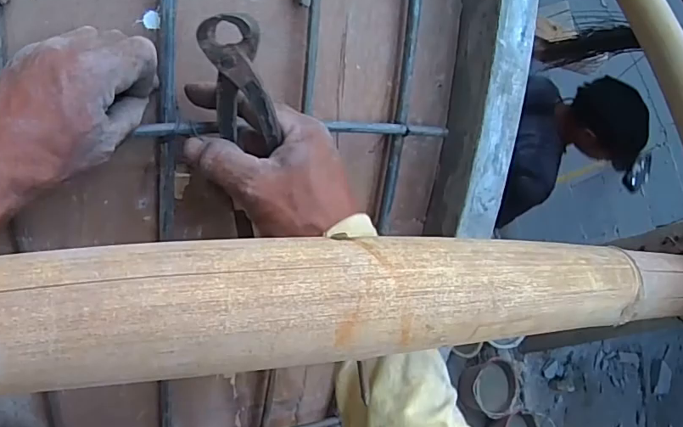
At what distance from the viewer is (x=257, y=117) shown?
30.4 centimetres

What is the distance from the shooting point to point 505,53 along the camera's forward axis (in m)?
0.40

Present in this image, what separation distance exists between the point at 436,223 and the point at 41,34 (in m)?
0.36

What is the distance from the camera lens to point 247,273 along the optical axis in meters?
0.17

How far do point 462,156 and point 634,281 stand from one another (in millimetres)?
182

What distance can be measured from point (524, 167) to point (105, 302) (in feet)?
3.99

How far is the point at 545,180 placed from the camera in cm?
125.1

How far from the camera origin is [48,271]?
0.14 meters

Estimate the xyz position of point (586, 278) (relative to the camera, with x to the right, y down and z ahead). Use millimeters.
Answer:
(143, 28, 276)

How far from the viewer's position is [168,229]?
14.34 inches

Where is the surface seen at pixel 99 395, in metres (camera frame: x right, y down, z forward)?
(-0.215, 0.161, 0.409)

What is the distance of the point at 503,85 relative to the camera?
406 mm

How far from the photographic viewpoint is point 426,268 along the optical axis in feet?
0.71

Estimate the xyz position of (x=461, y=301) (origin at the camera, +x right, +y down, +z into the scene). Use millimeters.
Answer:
(53, 35, 221)

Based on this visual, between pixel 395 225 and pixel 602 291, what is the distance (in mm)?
234

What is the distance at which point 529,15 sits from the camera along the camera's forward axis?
0.39 meters

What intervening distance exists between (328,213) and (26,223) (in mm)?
209
